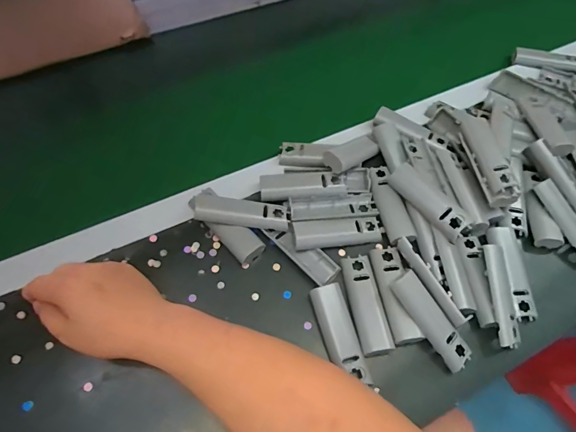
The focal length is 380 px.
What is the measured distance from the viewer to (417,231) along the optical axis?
17.26 inches

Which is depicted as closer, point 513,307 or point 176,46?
point 513,307

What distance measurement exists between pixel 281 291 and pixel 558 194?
1.149 feet

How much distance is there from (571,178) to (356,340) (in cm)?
34.9

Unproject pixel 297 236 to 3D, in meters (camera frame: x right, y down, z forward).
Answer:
(0.011, 0.022, 0.415)

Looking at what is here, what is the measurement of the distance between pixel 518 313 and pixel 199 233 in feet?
1.179

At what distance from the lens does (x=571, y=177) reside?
0.475m

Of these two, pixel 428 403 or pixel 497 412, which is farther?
pixel 497 412

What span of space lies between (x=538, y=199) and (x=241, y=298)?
0.374 m

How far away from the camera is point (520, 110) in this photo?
52.5 centimetres

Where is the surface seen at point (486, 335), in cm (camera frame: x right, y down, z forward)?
(20.9, 12.6, 39.7)

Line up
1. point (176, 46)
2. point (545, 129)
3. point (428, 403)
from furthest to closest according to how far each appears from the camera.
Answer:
point (176, 46), point (545, 129), point (428, 403)

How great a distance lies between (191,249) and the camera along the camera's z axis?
42.5 cm

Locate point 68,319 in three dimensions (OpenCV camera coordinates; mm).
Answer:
(-184, 87, 321)

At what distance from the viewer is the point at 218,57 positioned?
0.741 meters

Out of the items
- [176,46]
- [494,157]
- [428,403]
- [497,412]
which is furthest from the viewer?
[497,412]

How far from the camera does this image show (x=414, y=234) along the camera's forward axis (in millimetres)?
438

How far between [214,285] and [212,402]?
0.424 feet

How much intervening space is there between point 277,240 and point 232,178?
0.104 m

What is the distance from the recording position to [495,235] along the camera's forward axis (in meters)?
0.444

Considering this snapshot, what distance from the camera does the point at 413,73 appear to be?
1.787 metres

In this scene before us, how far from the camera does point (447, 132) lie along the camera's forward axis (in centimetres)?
51.7

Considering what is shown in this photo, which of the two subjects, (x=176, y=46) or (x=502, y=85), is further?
(x=176, y=46)
